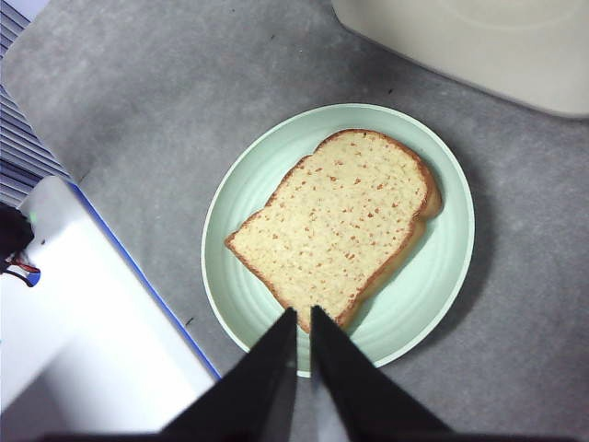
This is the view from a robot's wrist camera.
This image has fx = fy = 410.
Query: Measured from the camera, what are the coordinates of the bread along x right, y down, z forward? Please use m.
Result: 0.028, 0.002, 0.292
